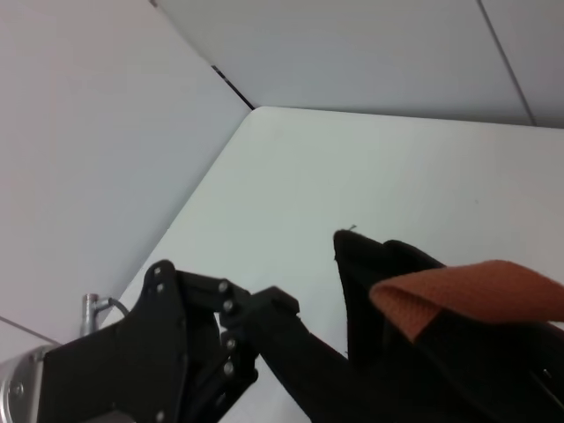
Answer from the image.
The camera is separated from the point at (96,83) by 62.1 centimetres.
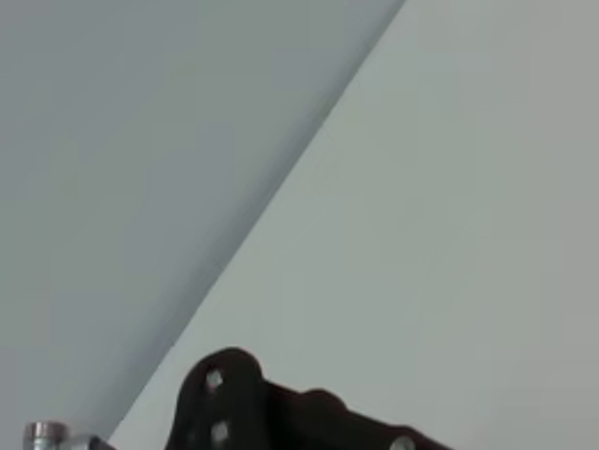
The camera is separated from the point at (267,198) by 72.5 centimetres.
